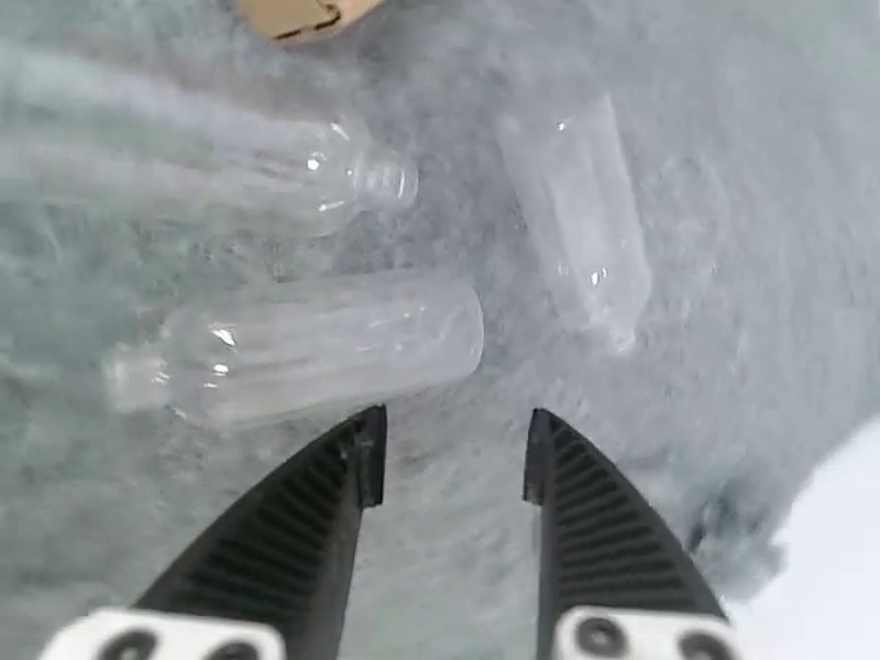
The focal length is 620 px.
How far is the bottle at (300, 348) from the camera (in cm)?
22.0
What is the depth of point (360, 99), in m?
0.21
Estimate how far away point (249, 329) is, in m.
0.20
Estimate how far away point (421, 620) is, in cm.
28.0
